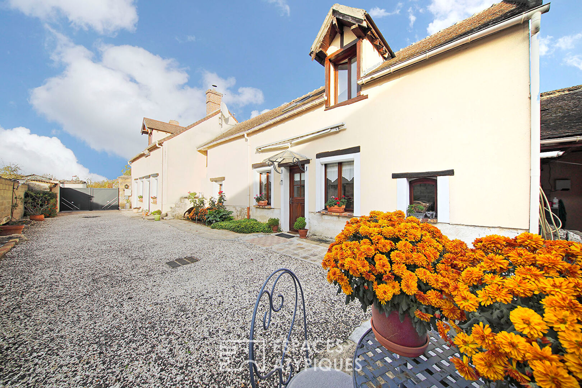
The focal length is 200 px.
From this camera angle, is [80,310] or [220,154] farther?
[220,154]

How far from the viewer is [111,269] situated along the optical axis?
4.28 meters

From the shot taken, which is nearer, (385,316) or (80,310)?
(385,316)

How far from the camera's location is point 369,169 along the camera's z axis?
5422 millimetres

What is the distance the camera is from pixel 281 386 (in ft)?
4.88

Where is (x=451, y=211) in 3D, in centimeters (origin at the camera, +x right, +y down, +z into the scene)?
(339, 38, 430)

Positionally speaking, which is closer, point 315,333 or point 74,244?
point 315,333

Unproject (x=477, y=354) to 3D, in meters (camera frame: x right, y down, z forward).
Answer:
(0.77, 0.66, 0.83)

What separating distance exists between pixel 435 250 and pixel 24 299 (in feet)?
17.8

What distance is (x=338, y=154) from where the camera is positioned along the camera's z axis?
6059 millimetres

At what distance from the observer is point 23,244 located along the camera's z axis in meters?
5.88

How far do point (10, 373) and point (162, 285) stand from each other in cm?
174

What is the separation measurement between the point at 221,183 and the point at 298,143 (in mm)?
5505

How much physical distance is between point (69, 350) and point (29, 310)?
1.47 metres

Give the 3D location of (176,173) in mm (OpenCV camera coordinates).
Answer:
(-6751, -1223, 12039)

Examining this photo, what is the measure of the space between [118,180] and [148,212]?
1164 centimetres

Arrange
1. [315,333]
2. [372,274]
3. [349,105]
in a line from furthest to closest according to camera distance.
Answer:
[349,105]
[315,333]
[372,274]

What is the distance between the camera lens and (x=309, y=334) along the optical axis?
230 centimetres

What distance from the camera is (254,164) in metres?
8.80

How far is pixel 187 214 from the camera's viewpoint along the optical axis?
11711 mm

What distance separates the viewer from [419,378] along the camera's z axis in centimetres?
123

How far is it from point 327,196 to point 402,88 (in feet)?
11.3

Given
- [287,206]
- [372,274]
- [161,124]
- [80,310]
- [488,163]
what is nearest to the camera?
[372,274]
